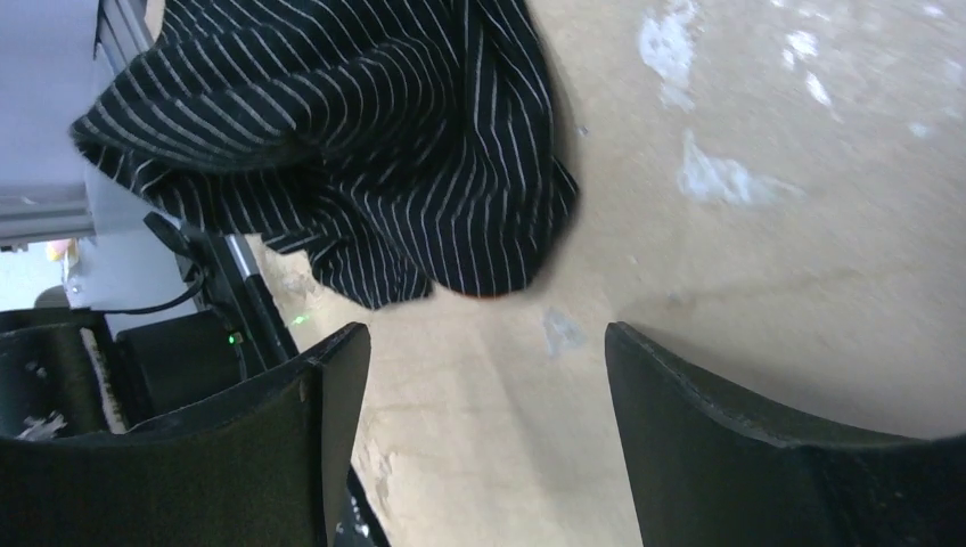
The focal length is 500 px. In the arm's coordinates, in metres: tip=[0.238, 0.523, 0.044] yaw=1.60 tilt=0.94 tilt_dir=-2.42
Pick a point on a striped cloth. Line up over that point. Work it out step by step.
Striped cloth: at (330, 125)
Going straight down, the gripper lands at: (541, 312)
Offset right in the picture ≈ -0.028 m
Offset up in the picture ≈ 0.060 m
Picture right, in the arm's axes = (cos(yaw), sin(yaw)) = (cos(1.60), sin(1.60)) = (-0.029, 1.000)
Picture up, in the arm's axes = (-sin(yaw), cos(yaw)) = (-1.000, -0.029)
Move = offset right × picture right + offset up × picture up = -0.028 × (-0.029, 1.000) + 0.060 × (-1.000, -0.029) = (-0.059, -0.030) m
New position = tip + move = (0.238, 0.523) + (-0.059, -0.030) = (0.179, 0.493) m
Length of the move = √((-0.059)² + (-0.030)²) = 0.066 m
Already lined up (within 0.02 m)? 0.066 ≥ 0.02, so no
